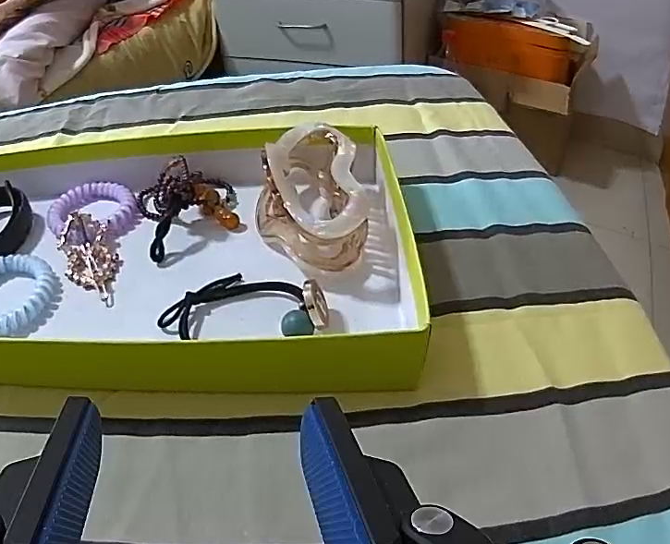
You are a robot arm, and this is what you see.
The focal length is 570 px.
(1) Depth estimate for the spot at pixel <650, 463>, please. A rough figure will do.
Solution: 18 cm
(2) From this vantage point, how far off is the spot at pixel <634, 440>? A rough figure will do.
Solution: 19 cm
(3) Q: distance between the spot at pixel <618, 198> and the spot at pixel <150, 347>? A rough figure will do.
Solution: 127 cm
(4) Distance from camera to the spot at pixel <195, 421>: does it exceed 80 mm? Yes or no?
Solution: yes
